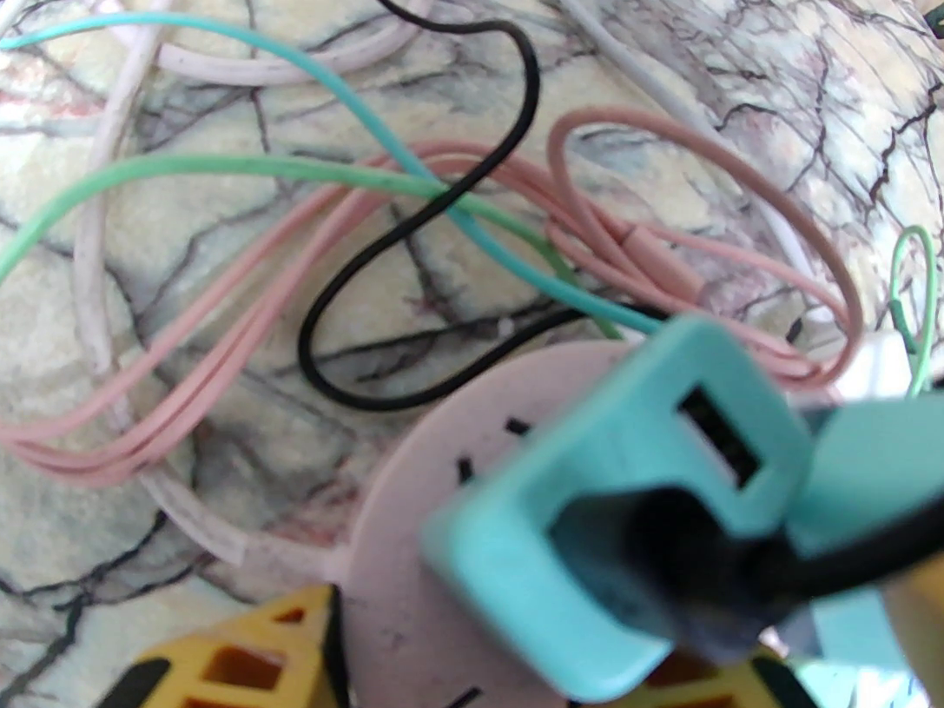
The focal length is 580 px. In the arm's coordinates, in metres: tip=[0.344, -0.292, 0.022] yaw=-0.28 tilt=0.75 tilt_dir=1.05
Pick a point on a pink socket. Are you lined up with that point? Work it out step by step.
Pink socket: at (405, 526)
Where the gripper would land if lowered straight down: (429, 596)
Error right in the image: about -0.005 m
Error up in the image: about 0.013 m
Image right, in the arm's axes = (cos(yaw), sin(yaw)) = (cos(-0.28), sin(-0.28)) = (0.961, -0.276)
Image up, in the arm's axes = (-sin(yaw), cos(yaw)) = (0.276, 0.961)
Move = error right * image right + error up * image up = -0.005 * (0.961, -0.276) + 0.013 * (0.276, 0.961) = (-0.001, 0.014) m
Target = tip + move = (0.344, -0.292) + (-0.001, 0.014) = (0.343, -0.278) m
Distance to move = sqrt((-0.001)^2 + 0.014^2) = 0.014 m
Lined up (within 0.02 m)? 0.014 < 0.02, so yes
